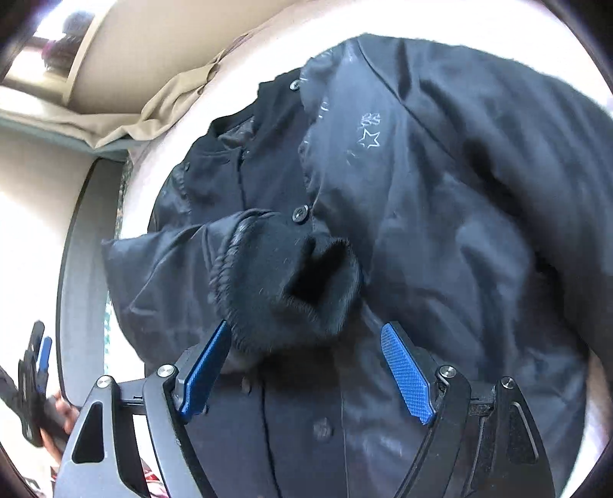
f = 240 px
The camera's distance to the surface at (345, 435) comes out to 12.1 cm.
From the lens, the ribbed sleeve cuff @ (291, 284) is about 12.2 cm away.
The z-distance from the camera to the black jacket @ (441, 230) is 9.9 cm.
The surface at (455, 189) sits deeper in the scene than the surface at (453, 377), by 3.2 cm.
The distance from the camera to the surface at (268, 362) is 17.7 cm.
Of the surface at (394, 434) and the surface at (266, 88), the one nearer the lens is the surface at (394, 434).
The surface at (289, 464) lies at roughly 13.1 cm from the camera.
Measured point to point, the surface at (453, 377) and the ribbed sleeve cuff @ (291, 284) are 8.8 cm apart.
